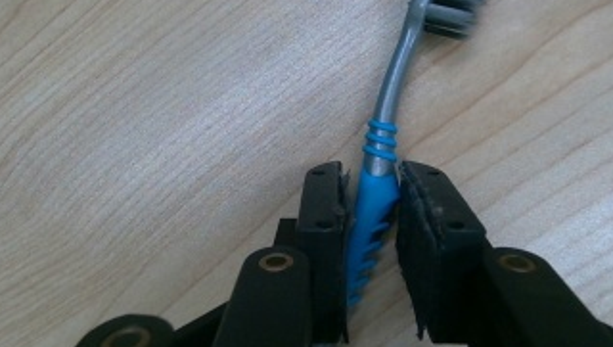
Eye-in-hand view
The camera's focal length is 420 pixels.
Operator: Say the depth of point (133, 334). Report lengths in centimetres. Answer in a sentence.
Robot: It's 6.1 cm away.
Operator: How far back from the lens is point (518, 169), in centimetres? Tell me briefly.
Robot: 10.7 cm.
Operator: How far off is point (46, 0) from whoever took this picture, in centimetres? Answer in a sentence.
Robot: It's 12.7 cm away.
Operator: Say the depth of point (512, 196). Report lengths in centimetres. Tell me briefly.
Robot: Estimated at 10.7 cm.
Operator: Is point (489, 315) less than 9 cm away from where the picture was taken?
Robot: yes
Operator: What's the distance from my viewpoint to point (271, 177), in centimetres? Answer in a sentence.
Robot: It's about 11.5 cm away.
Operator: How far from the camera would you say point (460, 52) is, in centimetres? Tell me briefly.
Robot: 11.2 cm or so.
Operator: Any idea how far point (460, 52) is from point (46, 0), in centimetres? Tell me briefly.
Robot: 12.1 cm
